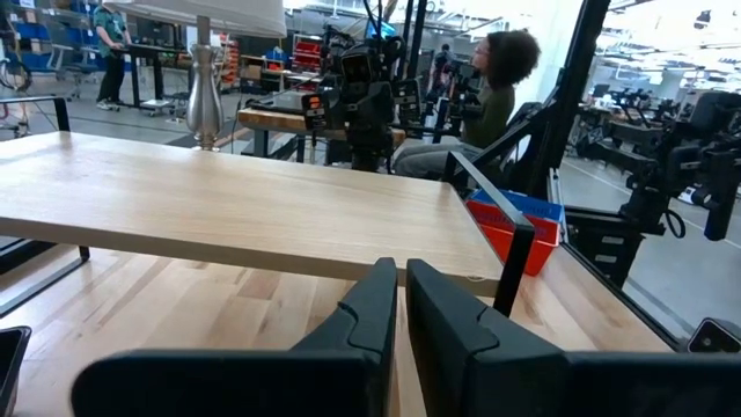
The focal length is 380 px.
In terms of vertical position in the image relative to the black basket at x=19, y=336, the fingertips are further up.
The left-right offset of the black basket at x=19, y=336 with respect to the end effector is 0.26m to the left.
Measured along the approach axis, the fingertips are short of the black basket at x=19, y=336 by 0.12m.
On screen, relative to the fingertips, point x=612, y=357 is lower.
